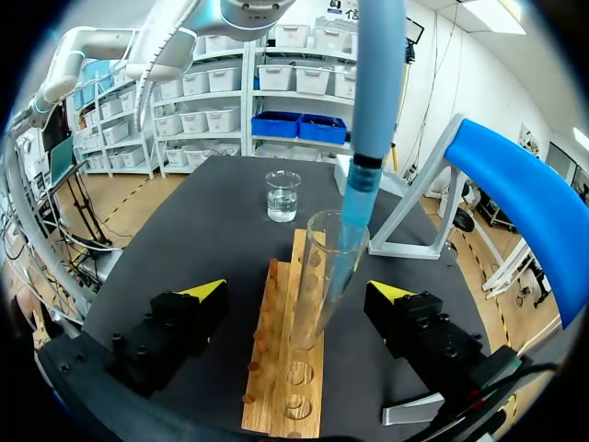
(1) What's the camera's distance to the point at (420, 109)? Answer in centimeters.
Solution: 175.7 centimeters.
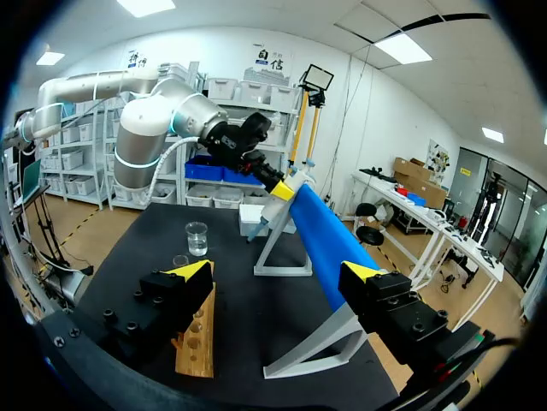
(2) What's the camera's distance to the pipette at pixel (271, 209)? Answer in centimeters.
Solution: 36.7 centimeters.
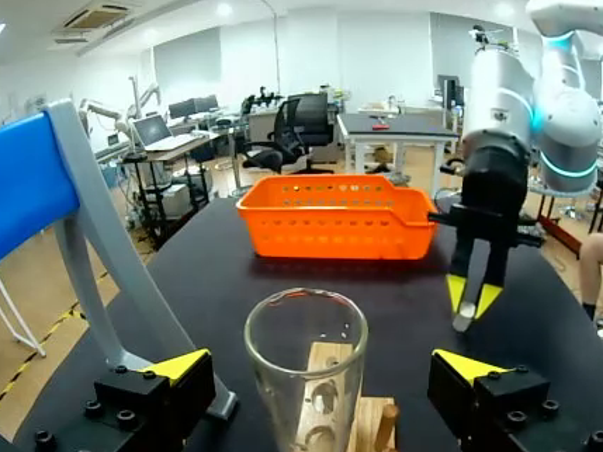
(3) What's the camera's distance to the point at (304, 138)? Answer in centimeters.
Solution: 308.2 centimeters.
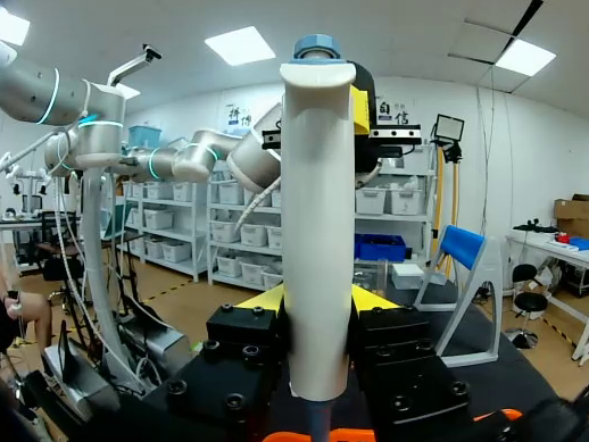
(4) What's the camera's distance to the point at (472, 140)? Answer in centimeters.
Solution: 213.8 centimeters.
